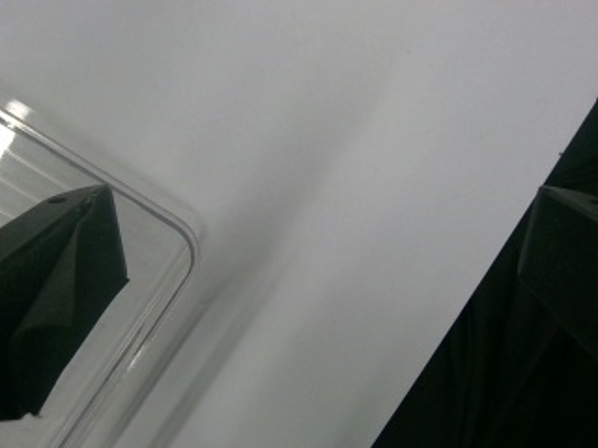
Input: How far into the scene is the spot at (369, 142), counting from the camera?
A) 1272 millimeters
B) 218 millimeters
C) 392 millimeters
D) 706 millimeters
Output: B)
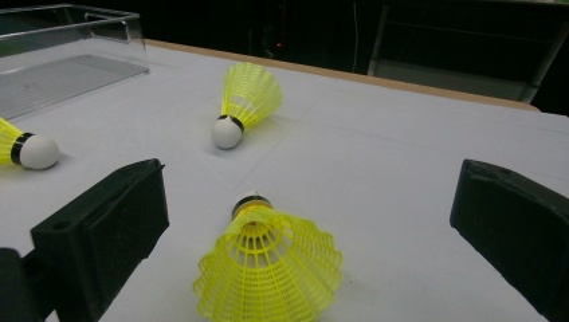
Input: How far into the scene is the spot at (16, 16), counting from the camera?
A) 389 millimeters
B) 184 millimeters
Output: A)
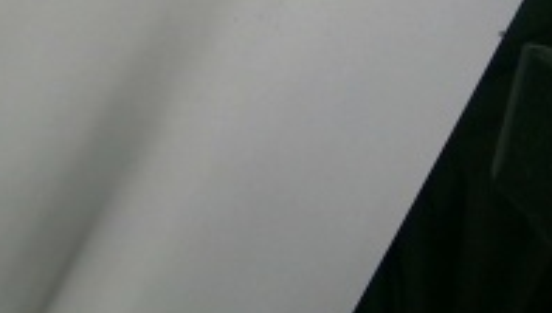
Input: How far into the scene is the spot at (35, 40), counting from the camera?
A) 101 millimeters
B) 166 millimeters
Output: B)
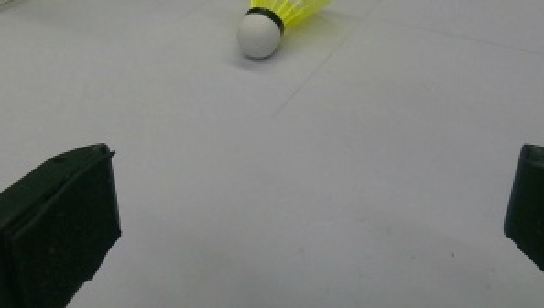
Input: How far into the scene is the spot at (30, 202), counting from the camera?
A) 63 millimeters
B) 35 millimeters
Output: A)
